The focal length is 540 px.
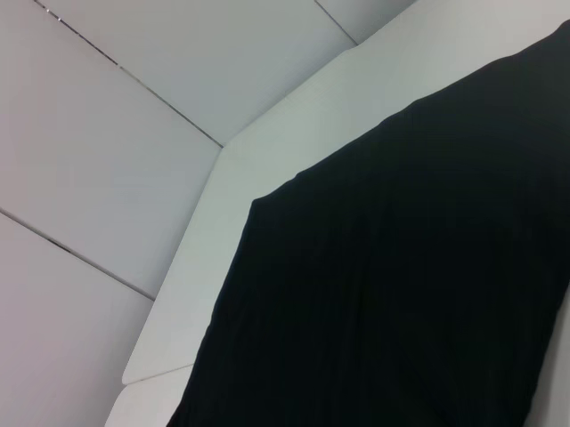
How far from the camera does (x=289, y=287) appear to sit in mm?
656

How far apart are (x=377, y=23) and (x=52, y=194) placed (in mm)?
672

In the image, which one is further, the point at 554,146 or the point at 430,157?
the point at 430,157

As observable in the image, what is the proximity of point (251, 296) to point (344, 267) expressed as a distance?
6.99 inches

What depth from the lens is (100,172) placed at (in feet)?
3.562

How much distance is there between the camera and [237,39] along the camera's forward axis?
105.5 cm

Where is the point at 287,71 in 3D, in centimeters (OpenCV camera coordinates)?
(-0.7, -29.1, 109.0)

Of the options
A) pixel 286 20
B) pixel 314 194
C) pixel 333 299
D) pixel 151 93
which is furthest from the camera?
pixel 151 93

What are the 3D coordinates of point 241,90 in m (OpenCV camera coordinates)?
(-0.104, -0.267, 1.151)

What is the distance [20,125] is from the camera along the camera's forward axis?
3.310 feet

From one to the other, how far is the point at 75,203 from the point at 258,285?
499mm

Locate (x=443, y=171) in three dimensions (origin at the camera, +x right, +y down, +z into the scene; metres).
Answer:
(0.155, -0.045, 0.551)

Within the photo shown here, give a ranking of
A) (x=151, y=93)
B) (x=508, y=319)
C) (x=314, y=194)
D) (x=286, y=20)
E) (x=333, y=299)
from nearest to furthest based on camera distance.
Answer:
(x=508, y=319), (x=333, y=299), (x=314, y=194), (x=286, y=20), (x=151, y=93)

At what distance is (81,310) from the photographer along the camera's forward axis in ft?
3.220

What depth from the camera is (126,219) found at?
3.593ft

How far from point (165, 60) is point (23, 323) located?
1.897 ft

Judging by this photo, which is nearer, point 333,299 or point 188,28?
point 333,299

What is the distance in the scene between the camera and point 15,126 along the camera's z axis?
100.1 centimetres

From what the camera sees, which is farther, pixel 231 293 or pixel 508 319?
pixel 231 293

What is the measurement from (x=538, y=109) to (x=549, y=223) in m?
0.136

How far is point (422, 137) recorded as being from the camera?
24.34 inches

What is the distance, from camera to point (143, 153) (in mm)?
1162

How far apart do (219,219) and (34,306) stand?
1.146 feet
